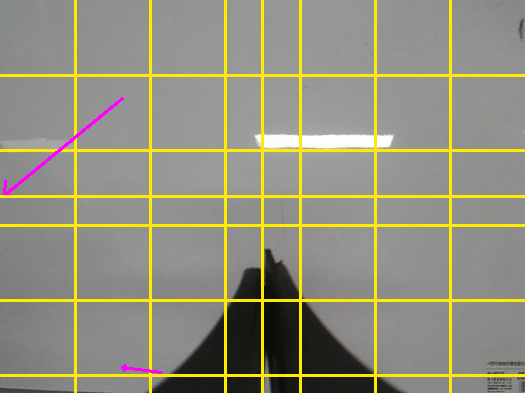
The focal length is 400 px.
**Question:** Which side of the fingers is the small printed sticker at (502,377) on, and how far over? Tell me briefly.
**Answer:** Estimate: 18.5 cm right.

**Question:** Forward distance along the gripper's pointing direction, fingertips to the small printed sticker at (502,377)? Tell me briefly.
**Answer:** 14.8 cm in the pointing direction.

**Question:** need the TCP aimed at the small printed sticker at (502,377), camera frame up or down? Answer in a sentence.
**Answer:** Nudge it down.

